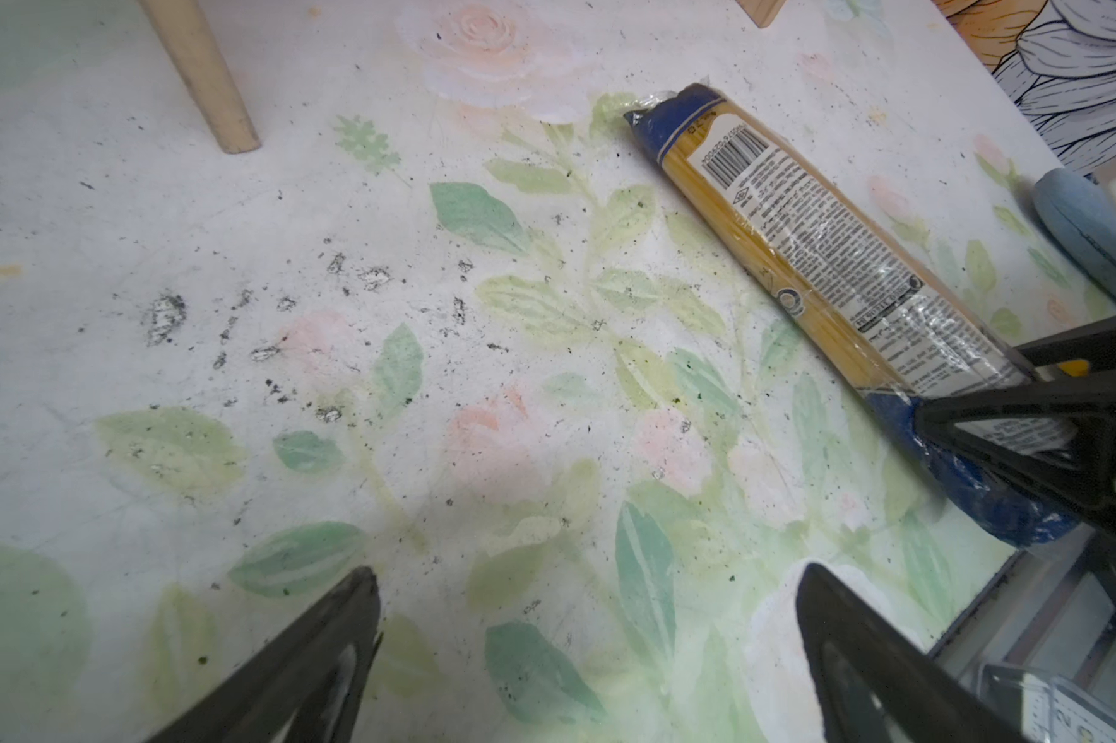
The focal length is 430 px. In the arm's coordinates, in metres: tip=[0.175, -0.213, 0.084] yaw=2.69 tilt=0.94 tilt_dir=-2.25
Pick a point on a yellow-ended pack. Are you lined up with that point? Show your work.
Yellow-ended pack: at (902, 339)
Where the gripper would land if lowered straight down: (528, 584)
Error right in the image ≈ 0.173 m
Error up in the image ≈ 0.099 m
Image right, in the arm's axes = (cos(yaw), sin(yaw)) = (cos(2.69), sin(2.69)) = (-0.900, 0.436)
Image up, in the arm's axes = (-sin(yaw), cos(yaw)) = (-0.436, -0.900)
Move = error right × image right + error up × image up = 0.173 × (-0.900, 0.436) + 0.099 × (-0.436, -0.900) = (-0.199, -0.014) m
Target = tip + move = (0.175, -0.213) + (-0.199, -0.014) = (-0.024, -0.227) m
Distance to move = √((-0.199)² + (-0.014)²) = 0.199 m
Lined up (within 0.02 m)? 0.199 ≥ 0.02, so no
